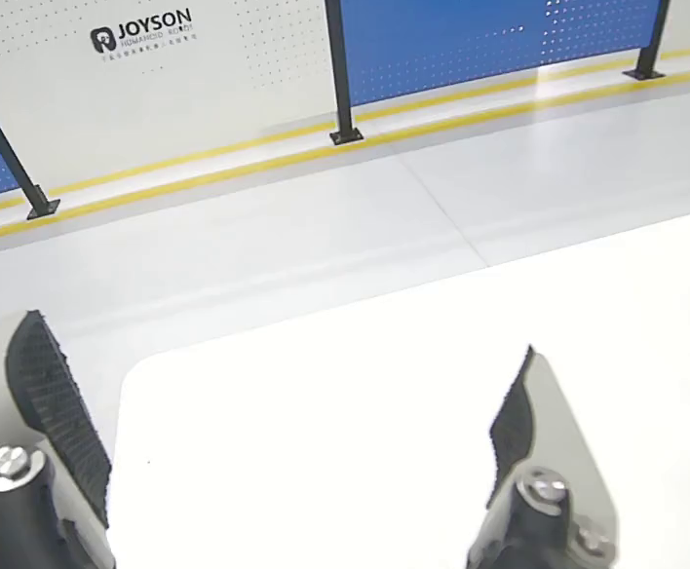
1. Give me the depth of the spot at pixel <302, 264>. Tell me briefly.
1.63 metres from the camera.
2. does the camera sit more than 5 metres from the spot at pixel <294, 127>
no
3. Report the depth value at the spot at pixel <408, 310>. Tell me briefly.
About 0.44 metres from the camera.
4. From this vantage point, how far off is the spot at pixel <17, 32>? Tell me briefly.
Around 1.66 metres.
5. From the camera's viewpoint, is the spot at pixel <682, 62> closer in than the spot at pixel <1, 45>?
no
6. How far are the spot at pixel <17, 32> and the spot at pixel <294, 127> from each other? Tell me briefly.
About 1.14 metres apart.
